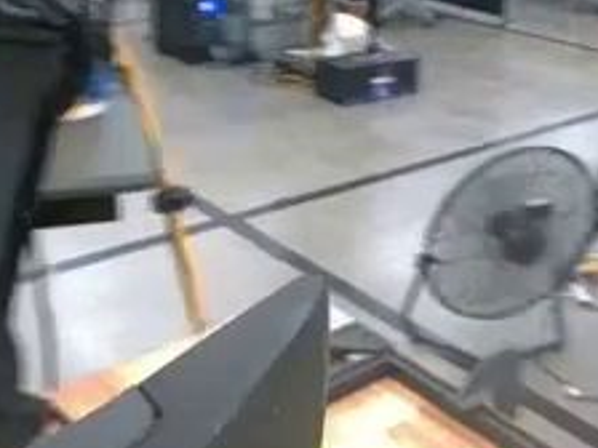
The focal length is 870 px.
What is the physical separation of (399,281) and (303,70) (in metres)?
2.503

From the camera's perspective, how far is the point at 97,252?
3.171m

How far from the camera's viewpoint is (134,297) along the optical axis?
286.1cm

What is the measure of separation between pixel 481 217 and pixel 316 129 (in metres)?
2.123

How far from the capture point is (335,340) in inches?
35.48

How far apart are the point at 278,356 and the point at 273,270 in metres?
2.920

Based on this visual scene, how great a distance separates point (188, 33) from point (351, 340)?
4911mm

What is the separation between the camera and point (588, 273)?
112.46 inches

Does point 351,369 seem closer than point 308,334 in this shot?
No

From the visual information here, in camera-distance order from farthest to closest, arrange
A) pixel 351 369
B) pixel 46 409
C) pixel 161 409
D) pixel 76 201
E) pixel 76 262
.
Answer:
pixel 76 262, pixel 76 201, pixel 351 369, pixel 46 409, pixel 161 409

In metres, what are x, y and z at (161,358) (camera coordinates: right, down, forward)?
(-0.135, 0.136, 0.927)

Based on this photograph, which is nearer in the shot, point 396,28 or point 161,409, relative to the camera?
point 161,409

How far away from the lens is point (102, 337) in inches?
104.33

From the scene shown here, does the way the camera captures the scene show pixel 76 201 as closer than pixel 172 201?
Yes

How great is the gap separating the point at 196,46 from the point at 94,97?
452.5 cm

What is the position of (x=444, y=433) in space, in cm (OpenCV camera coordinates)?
(13.5, 19.1, 79.4)

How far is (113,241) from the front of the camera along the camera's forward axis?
323.8 centimetres

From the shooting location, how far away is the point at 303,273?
2966 mm

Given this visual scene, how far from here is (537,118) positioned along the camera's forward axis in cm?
443.3

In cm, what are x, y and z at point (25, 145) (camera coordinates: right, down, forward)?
(-19.0, -5.7, 64.6)

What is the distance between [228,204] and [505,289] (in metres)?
1.420

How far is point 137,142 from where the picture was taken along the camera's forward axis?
109.8cm

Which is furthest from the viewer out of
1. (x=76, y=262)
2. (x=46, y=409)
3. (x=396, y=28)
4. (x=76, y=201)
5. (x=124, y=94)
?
(x=396, y=28)
